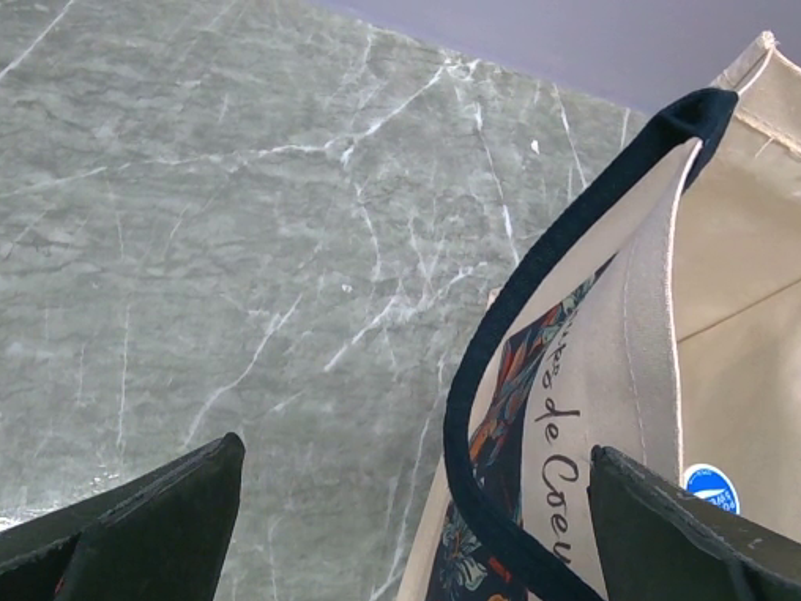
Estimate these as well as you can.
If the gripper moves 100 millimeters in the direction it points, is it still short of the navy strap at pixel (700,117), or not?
Yes
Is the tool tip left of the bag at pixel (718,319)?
Yes
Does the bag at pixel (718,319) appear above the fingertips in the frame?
Yes
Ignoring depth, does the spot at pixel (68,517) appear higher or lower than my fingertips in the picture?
Lower
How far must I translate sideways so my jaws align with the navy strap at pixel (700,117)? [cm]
Right: 10.4 centimeters
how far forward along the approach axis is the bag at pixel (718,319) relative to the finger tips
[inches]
9.0 inches
